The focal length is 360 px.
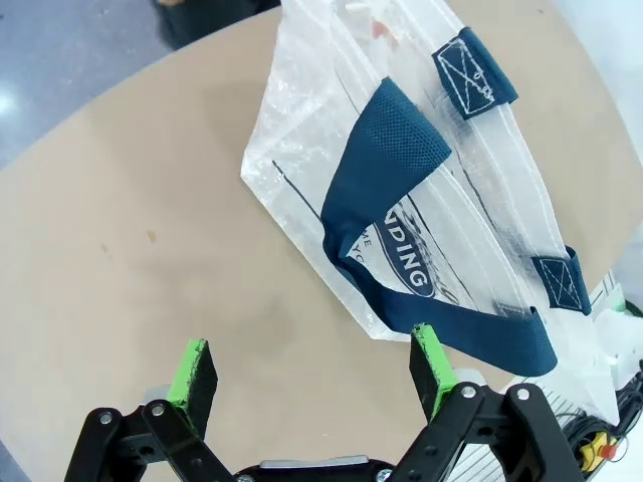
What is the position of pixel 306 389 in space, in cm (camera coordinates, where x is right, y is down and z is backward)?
(-2.4, 14.4, -38.7)

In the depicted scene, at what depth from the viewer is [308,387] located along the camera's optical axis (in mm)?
387

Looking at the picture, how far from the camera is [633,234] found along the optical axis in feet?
1.73

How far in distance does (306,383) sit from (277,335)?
6.3 centimetres

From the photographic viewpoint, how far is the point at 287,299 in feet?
1.27

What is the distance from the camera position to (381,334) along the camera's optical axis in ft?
1.33

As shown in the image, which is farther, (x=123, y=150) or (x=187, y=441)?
(x=123, y=150)

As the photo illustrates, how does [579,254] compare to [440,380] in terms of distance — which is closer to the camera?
[440,380]

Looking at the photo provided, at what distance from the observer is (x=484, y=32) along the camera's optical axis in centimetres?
46.6

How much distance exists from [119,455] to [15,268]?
39.3 cm

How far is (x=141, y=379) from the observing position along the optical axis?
13.68 inches

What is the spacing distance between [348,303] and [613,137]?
2.049 ft

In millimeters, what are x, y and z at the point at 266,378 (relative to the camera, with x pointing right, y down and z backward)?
(-68, 129, -378)

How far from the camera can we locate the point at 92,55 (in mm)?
941

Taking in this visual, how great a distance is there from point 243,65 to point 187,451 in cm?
42.1

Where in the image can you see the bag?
[403, 130]

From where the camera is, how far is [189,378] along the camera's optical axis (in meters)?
0.11

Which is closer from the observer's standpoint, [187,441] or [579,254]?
[187,441]
